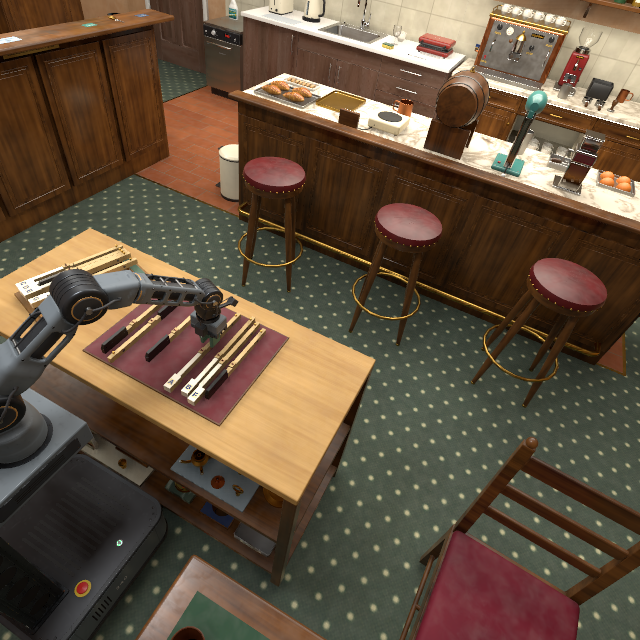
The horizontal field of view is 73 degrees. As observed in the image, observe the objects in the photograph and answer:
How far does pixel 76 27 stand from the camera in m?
2.636

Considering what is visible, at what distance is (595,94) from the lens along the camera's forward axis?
11.930 ft

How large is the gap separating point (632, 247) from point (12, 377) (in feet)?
8.614

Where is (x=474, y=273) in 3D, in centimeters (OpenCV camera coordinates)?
(95.2, -28.6, 268.2)

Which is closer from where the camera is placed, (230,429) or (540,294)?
(230,429)

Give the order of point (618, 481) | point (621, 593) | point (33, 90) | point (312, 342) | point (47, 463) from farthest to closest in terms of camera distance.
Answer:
point (33, 90)
point (618, 481)
point (621, 593)
point (312, 342)
point (47, 463)

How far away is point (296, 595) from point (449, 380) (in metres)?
1.369

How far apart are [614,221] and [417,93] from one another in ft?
8.139

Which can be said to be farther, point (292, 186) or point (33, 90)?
point (33, 90)

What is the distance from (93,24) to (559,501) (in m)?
3.769

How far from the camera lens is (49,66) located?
2631mm

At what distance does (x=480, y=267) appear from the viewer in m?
2.640

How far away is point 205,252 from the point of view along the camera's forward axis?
9.897ft

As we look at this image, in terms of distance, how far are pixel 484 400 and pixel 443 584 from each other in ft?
4.201

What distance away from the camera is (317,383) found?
134.6 centimetres

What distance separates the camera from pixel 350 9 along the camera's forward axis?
431.5 cm

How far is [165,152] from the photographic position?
383.4 centimetres

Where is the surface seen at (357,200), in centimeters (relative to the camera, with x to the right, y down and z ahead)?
(23.6, -75.4, 274.6)

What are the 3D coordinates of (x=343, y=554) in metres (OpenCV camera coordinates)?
(0.096, 0.956, 1.776)

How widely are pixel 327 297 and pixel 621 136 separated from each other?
2742 millimetres

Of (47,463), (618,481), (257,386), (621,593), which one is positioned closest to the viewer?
(47,463)

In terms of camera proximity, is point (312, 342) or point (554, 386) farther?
point (554, 386)

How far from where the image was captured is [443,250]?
2688 mm
